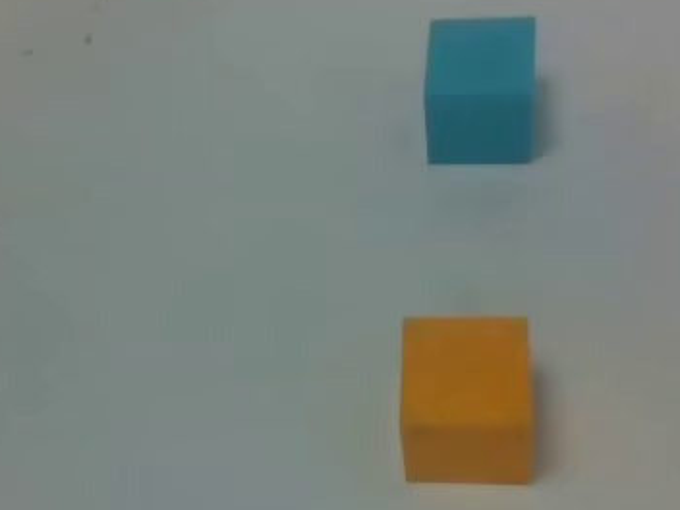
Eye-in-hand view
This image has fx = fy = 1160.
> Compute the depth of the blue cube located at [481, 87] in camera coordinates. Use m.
0.434 m.
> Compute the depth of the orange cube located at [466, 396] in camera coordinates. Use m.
0.360 m.
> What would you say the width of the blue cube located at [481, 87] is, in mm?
41 mm
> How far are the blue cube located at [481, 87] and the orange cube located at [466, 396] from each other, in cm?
Close to 13.4 cm.
